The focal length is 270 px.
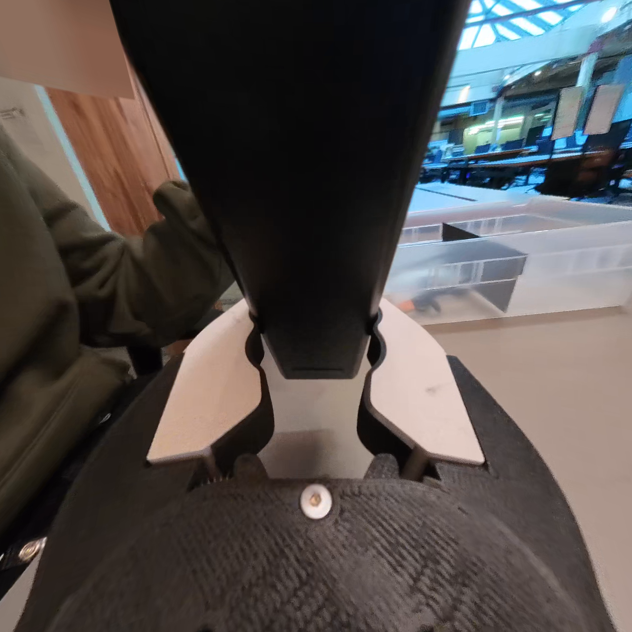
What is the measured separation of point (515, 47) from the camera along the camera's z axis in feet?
15.68

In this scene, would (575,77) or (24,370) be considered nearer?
(24,370)

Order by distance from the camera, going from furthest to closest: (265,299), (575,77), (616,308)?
(575,77)
(616,308)
(265,299)

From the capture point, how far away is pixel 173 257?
33.9cm

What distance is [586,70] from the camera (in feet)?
15.21

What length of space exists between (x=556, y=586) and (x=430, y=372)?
0.159 feet

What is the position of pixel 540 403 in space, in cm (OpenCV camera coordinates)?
(17.5, 6.8, 20.6)

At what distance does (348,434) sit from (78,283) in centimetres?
35.8

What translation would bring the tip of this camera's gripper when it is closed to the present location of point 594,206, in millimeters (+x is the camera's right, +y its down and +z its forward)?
(349, -130, 187)

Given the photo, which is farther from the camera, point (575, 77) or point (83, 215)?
point (575, 77)

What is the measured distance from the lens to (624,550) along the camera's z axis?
0.13 m

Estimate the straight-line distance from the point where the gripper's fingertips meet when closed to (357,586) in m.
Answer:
0.12

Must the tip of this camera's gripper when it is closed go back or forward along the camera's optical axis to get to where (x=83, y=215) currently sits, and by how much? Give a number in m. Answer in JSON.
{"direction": "forward", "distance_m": 0.187}

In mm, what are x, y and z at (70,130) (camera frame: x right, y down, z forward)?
(-605, -458, 654)

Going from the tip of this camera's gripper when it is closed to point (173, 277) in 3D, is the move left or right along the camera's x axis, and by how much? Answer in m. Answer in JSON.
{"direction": "left", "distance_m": 0.185}

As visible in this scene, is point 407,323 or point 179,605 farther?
point 407,323

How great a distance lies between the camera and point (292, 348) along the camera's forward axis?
4.72 inches

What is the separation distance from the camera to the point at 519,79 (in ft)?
16.29

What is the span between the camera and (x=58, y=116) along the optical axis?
0.64 metres

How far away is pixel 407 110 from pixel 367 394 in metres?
0.07

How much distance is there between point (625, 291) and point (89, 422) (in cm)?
57.5

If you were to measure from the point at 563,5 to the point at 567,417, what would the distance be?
301.38 inches

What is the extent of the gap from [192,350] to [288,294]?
1.53 inches

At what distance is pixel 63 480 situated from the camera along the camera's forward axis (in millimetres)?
216

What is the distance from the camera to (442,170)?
4.77 meters

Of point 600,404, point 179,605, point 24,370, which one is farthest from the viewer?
point 24,370

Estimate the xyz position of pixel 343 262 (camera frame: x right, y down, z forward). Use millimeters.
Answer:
(8, -16, 77)
